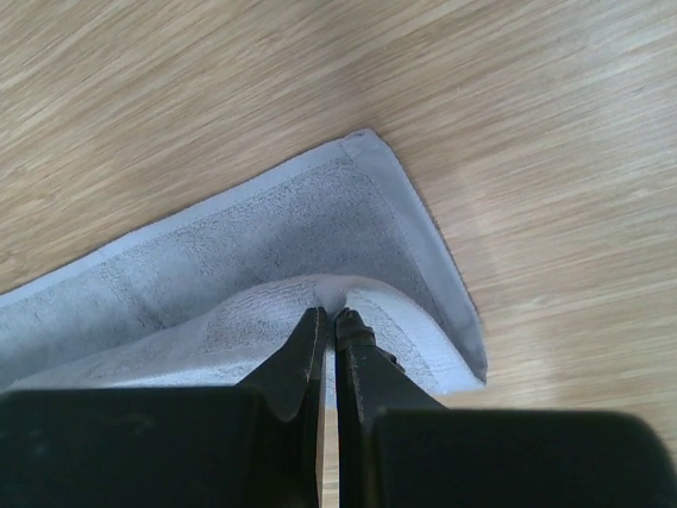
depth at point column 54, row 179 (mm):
226
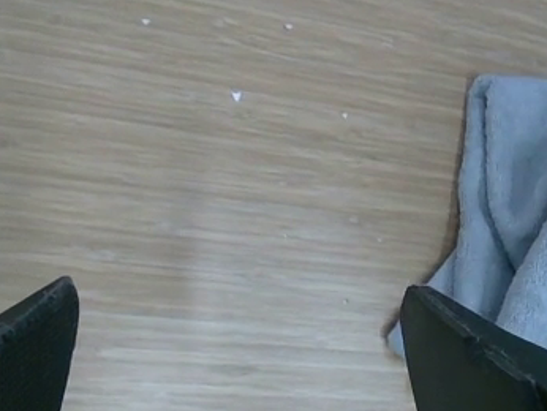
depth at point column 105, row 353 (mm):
323
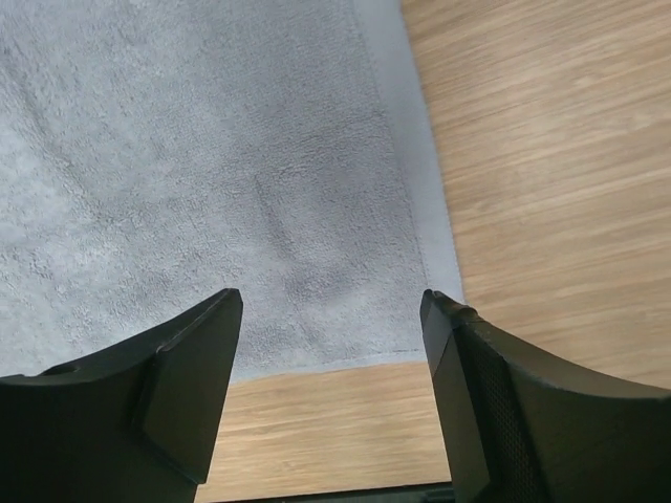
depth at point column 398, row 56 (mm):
157
